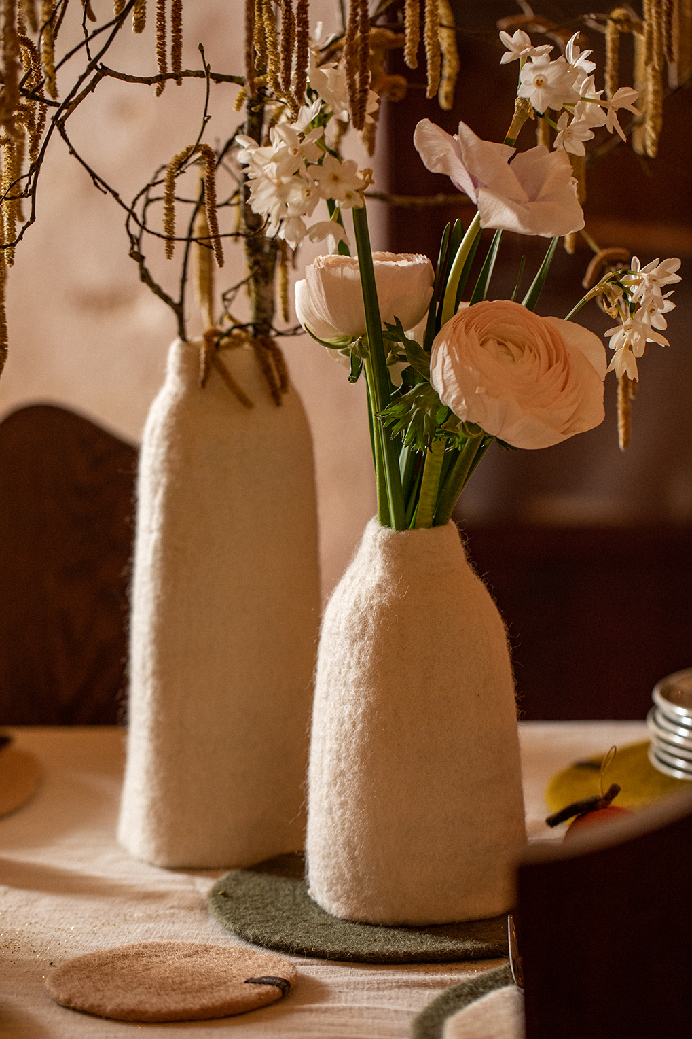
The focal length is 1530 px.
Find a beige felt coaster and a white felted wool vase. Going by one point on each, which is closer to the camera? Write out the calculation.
Beige felt coaster: pixel (170, 981), depth: about 69.5 cm
White felted wool vase: pixel (223, 624), depth: about 84.4 cm
Comparison: 69.5 < 84.4
Closer: beige felt coaster
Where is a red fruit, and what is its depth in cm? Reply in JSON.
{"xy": [597, 818], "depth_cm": 76.1}
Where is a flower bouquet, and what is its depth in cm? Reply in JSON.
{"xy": [427, 447], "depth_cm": 73.6}
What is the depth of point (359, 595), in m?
0.767
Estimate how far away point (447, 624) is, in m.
0.753
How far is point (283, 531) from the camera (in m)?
0.863
